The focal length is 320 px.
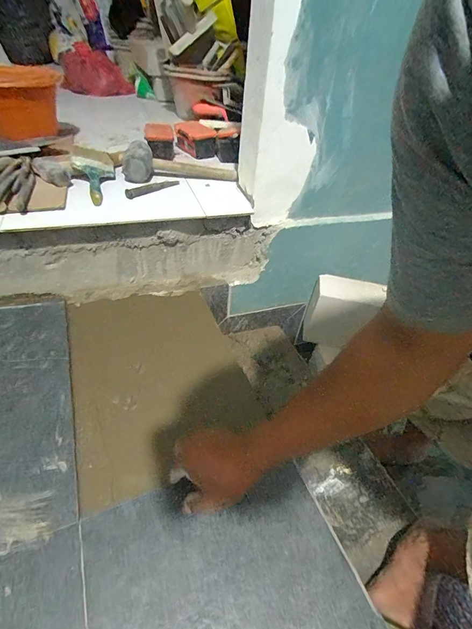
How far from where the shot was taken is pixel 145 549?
1.416 feet

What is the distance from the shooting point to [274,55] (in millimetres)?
616

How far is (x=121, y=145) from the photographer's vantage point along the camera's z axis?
114.8 centimetres

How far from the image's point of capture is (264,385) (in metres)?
0.94

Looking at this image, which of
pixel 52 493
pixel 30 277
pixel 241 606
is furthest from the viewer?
pixel 30 277

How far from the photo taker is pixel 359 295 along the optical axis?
3.019ft

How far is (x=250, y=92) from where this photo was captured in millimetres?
710

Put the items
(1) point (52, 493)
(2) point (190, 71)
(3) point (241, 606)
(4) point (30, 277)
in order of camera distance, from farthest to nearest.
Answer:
(2) point (190, 71)
(4) point (30, 277)
(1) point (52, 493)
(3) point (241, 606)

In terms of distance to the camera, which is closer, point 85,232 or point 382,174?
point 85,232

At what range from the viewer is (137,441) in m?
0.54

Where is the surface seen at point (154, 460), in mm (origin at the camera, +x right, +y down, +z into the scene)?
(-132, 236, 520)

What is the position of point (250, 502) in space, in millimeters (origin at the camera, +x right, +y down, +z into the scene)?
(22, 282, 482)

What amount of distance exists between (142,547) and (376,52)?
3.218 ft

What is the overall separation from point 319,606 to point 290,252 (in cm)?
74.3

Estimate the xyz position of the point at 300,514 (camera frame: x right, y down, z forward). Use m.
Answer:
(0.095, 0.294, 0.475)

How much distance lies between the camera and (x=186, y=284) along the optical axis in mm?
902

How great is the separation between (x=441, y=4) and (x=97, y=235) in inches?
26.82

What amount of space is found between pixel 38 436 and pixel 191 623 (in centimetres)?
35.3

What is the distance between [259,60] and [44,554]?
2.941 feet

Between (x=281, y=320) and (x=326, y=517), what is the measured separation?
58.1 cm

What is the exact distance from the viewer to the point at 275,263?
3.016ft

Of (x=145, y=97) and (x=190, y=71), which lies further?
(x=145, y=97)

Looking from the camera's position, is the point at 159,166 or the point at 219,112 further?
the point at 219,112
